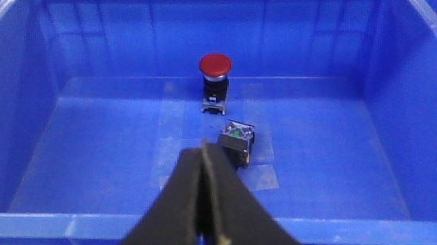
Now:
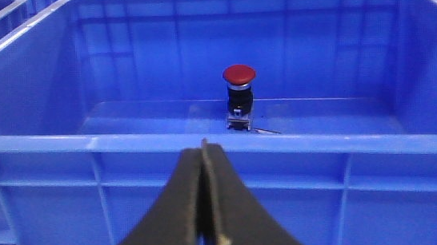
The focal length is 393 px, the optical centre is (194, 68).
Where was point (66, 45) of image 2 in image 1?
[32, 31]
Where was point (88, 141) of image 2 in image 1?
[66, 225]
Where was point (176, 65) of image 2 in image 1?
[151, 45]
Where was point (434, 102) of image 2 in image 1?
[402, 106]
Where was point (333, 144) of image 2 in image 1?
[307, 234]
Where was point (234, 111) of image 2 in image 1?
[209, 98]
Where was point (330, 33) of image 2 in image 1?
[309, 18]
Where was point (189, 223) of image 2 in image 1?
on the gripper
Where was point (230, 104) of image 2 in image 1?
[205, 91]
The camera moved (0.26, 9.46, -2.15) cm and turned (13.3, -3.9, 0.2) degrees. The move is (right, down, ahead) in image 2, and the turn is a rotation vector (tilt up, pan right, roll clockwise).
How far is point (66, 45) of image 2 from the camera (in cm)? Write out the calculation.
Match in image 1: (32, 31)
Lens distortion: small
Without the rotation = (32, 31) rotated by (-13.3, 3.9, -0.2) degrees = (62, 123)
Disparity in y = 123 - 45 = 78 px
Pixels from centre = 123 - 68 = 55 px
Depth = (focal length * move down - pixels from centre * move ahead) / disparity = (393 * 9.46 - 55 * (-2.15)) / 78 = (3717.78 - (-118.25)) / 78 = 3836.03 / 78 = 49.2 cm
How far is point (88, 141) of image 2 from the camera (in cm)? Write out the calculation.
Match in image 1: (66, 225)
Lens distortion: small
Without the rotation = (66, 225) rotated by (-13.3, 3.9, -0.2) degrees = (81, 339)
Disparity in y = 339 - 141 = 198 px
Pixels from centre = 339 - 68 = 271 px
Depth = (focal length * move down - pixels from centre * move ahead) / disparity = (393 * 9.46 - 271 * (-2.15)) / 198 = (3717.78 - (-582.65)) / 198 = 4300.43 / 198 = 21.7 cm
